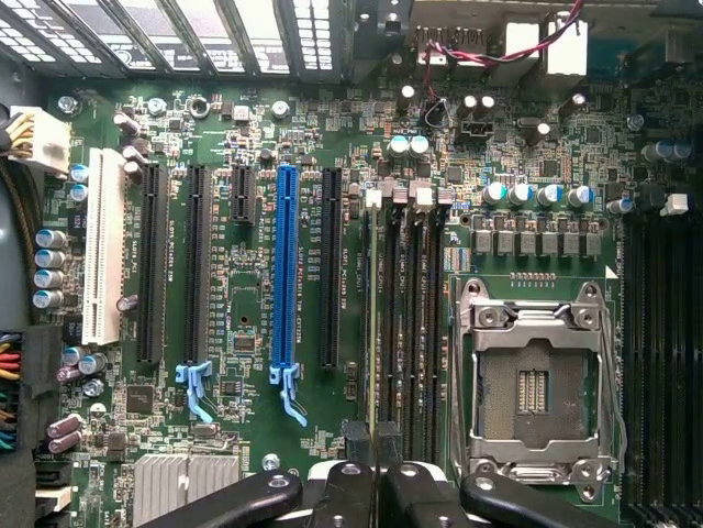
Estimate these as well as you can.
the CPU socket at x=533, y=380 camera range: 20 cm
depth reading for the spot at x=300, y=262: 20 cm
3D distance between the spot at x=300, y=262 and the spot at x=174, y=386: 8 cm
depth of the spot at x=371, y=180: 21 cm
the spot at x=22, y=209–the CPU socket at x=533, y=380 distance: 25 cm
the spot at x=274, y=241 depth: 20 cm
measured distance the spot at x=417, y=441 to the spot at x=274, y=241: 11 cm
